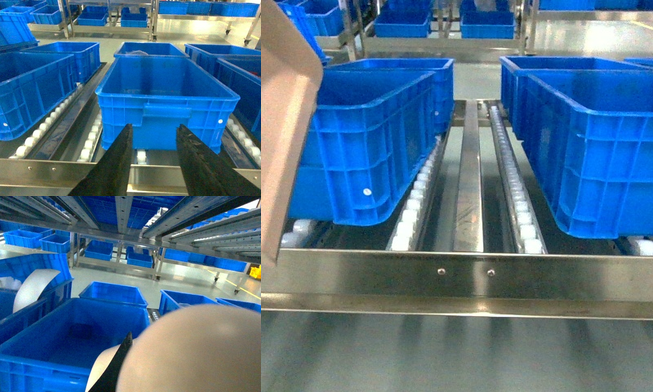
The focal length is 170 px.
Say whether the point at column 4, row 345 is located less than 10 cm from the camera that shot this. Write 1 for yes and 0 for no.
0
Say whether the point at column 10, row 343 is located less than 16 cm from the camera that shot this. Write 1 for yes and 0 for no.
0
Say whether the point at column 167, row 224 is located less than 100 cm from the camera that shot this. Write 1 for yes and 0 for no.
1
